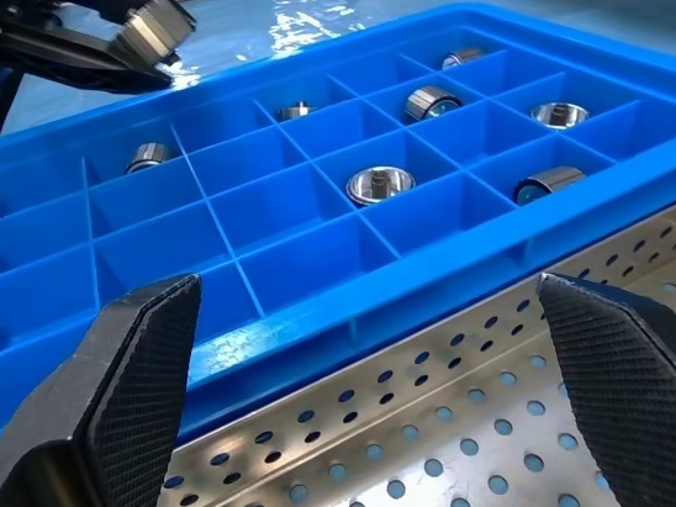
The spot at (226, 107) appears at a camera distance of 30.9cm.
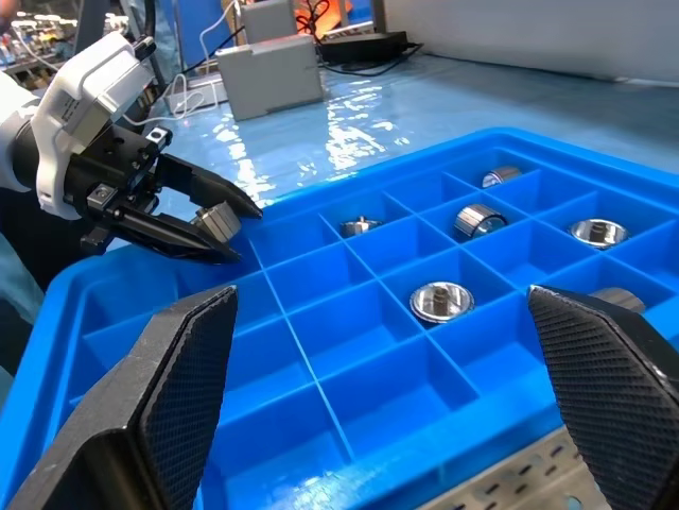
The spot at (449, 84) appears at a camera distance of 71.9cm.
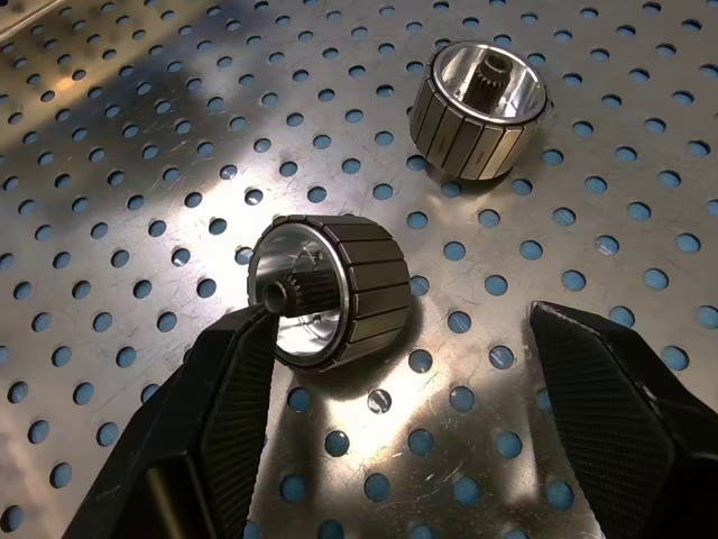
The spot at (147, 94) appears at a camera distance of 16.1cm.
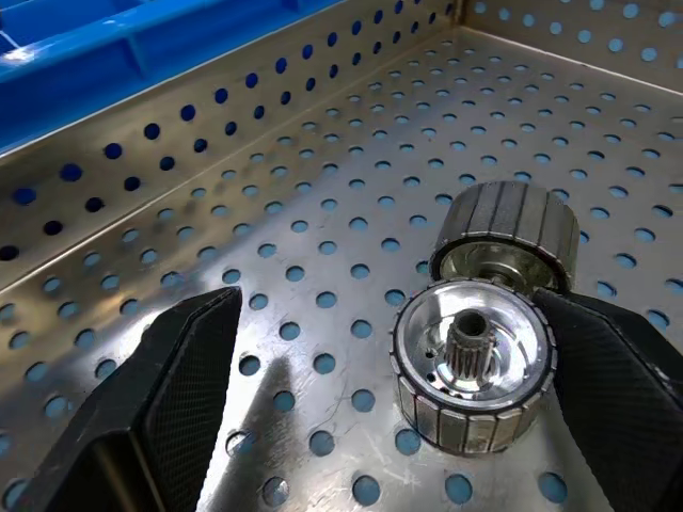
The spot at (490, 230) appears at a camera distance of 10.2cm.
